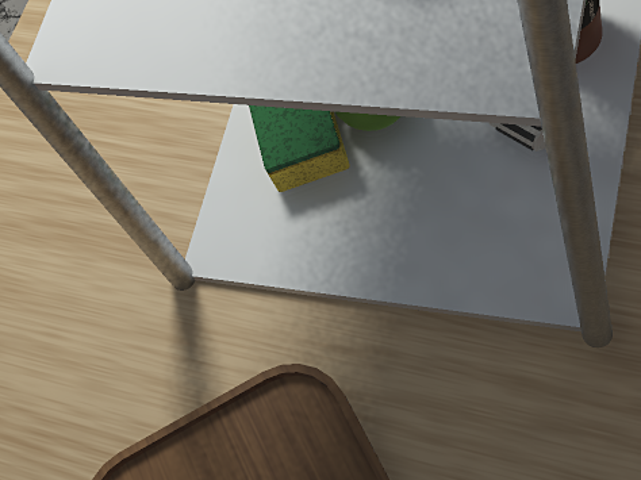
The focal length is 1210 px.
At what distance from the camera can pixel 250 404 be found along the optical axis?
888mm

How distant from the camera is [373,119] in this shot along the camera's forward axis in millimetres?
922

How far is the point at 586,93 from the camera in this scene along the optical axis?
92.6 cm

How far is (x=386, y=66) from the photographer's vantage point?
645 mm

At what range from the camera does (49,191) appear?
1.026 meters

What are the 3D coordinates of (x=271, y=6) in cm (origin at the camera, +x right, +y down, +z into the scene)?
(-2.8, -13.3, 68.4)

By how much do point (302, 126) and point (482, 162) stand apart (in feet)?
0.459

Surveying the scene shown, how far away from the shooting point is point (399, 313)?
2.931 ft

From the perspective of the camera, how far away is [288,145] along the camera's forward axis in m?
0.928

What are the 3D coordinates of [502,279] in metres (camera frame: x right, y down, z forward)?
(0.130, 0.028, 0.876)

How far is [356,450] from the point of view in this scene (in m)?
0.852

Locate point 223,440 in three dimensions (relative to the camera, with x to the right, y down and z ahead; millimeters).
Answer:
(-70, 145, 881)

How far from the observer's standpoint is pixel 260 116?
946 millimetres
